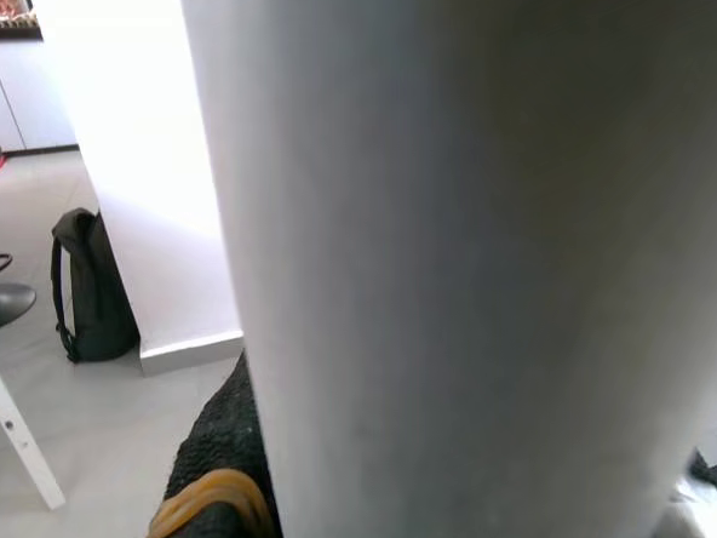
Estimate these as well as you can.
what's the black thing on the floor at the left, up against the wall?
It's a black backpack standing upright.

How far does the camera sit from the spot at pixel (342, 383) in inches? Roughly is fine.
2 inches.

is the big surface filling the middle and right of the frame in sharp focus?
No, it's blurry and shows almost no detail.

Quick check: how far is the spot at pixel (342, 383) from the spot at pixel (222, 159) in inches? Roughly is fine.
1 inch.

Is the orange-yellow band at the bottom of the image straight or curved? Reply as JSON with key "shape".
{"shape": "curved"}

